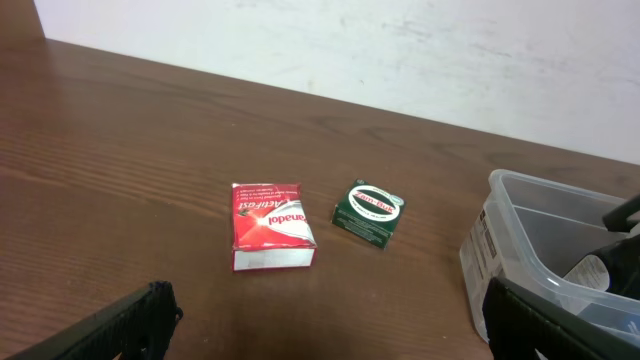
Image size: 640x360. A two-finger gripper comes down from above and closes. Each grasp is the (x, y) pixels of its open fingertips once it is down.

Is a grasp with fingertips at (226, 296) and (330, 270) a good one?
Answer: No

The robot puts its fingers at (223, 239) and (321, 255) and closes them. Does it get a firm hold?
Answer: Yes

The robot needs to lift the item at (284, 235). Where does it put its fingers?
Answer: [[217, 233], [310, 221]]

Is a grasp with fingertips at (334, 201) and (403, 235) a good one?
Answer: Yes

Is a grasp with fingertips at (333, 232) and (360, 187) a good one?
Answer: Yes

